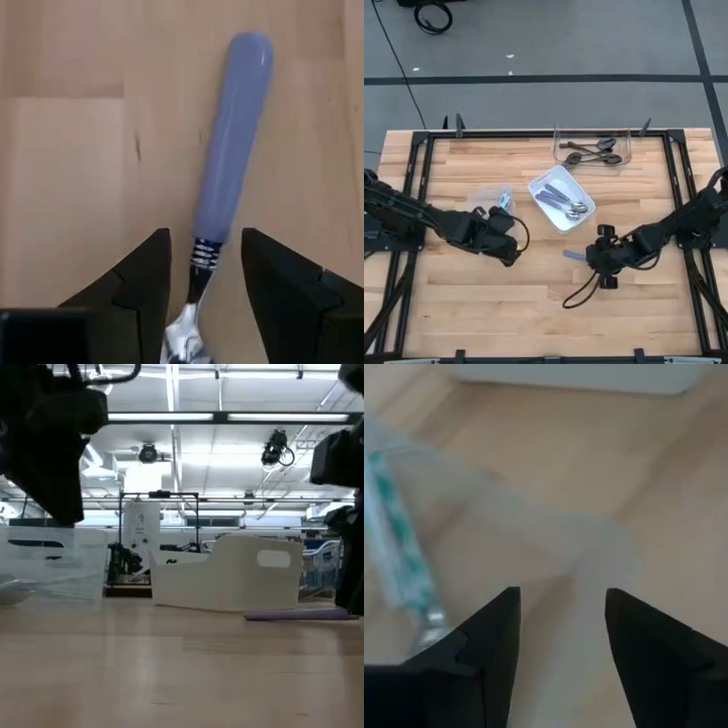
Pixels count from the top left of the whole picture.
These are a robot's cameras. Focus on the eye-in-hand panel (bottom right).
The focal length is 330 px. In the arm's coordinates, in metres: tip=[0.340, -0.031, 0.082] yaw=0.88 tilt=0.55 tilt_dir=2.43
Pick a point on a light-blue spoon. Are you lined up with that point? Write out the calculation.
Light-blue spoon: pixel (374, 516)
Going straight down, the gripper lands at: (553, 610)
Offset right in the image: about -0.113 m
Offset up in the image: about 0.060 m
Image right, in the arm's axes = (cos(yaw), sin(yaw)) = (cos(0.88), sin(0.88)) = (0.637, 0.771)
Image up, in the arm's axes = (-sin(yaw), cos(yaw)) = (-0.771, 0.637)
Move = offset right * image right + offset up * image up = -0.113 * (0.637, 0.771) + 0.060 * (-0.771, 0.637) = (-0.118, -0.049) m
Target = tip + move = (0.340, -0.031) + (-0.118, -0.049) = (0.222, -0.080) m
Length of the move = sqrt((-0.118)^2 + (-0.049)^2) = 0.128 m
Lined up (within 0.02 m)? 0.128 >= 0.02, so no
